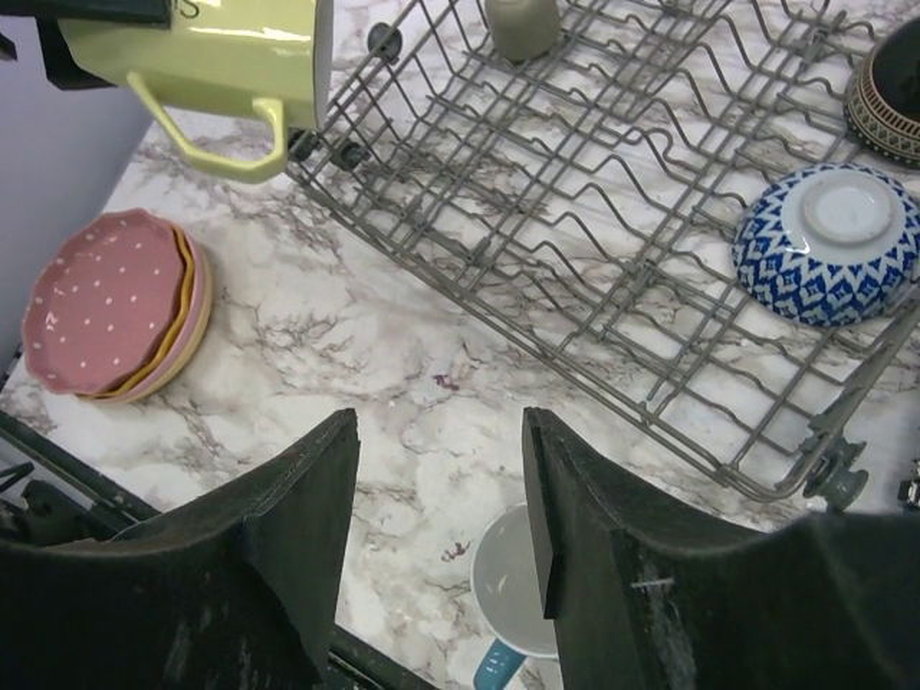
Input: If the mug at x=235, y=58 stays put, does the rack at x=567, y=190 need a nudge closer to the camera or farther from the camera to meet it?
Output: closer
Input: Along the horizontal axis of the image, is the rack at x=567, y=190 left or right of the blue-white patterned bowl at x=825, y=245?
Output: left
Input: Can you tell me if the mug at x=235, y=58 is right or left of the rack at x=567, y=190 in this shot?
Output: left
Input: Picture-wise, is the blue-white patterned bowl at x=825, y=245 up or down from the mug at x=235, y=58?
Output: down
